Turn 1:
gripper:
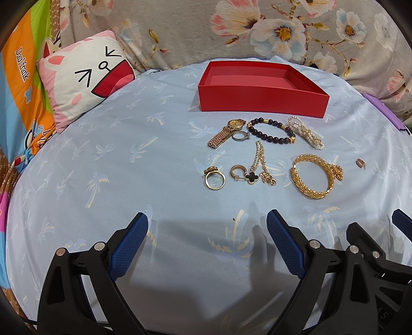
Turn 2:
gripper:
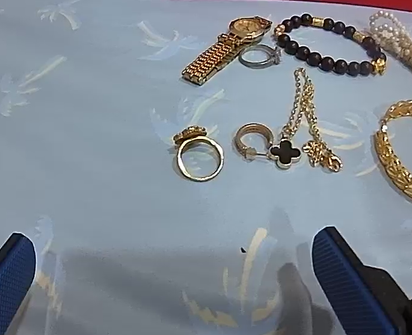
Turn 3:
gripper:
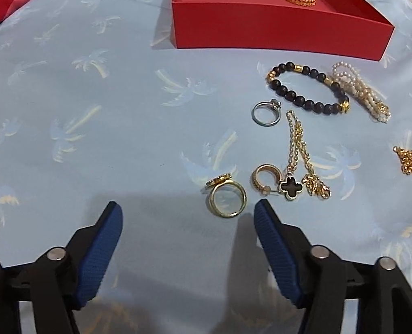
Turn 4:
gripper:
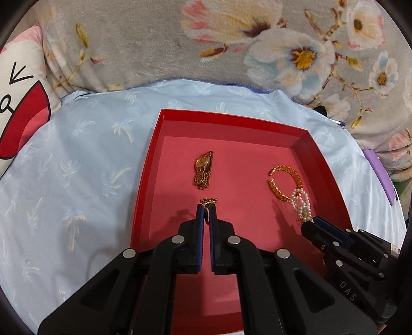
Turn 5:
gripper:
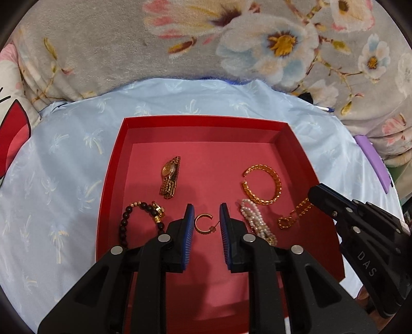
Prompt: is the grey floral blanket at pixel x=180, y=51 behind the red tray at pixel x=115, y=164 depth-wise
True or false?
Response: true

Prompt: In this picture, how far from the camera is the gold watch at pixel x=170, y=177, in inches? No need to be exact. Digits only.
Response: 7

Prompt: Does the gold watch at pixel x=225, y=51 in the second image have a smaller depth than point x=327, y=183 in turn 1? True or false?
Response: false

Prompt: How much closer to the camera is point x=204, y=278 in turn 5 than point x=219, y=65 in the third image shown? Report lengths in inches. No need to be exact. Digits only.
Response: 3

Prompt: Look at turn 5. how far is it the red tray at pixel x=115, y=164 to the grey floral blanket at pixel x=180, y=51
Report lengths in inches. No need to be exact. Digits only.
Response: 9

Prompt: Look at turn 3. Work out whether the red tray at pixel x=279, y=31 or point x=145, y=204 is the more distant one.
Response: red tray at pixel x=279, y=31

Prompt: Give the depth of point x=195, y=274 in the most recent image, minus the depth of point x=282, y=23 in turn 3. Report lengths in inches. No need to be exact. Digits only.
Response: -2

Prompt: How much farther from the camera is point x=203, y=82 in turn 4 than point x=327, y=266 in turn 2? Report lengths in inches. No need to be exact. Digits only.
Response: 8

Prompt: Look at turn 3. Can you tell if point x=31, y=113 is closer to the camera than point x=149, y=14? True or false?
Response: true

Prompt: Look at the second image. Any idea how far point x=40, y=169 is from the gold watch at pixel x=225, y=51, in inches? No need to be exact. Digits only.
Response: 5

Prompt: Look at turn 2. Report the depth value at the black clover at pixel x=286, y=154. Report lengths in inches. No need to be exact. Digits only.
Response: 6

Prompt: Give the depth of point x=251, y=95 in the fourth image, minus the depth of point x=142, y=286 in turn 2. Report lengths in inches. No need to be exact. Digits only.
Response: 7

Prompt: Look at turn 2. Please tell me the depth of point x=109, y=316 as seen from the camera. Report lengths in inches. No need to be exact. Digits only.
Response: 5

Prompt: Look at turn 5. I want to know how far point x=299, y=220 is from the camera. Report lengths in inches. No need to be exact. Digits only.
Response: 7

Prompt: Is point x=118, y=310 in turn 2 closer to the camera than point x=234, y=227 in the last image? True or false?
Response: false

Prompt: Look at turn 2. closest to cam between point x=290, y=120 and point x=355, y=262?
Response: point x=355, y=262

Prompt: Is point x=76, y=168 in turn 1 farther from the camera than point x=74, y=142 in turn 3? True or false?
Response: true

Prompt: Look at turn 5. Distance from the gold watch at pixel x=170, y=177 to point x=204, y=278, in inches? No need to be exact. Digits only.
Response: 5

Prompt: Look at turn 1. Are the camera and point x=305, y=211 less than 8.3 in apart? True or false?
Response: true

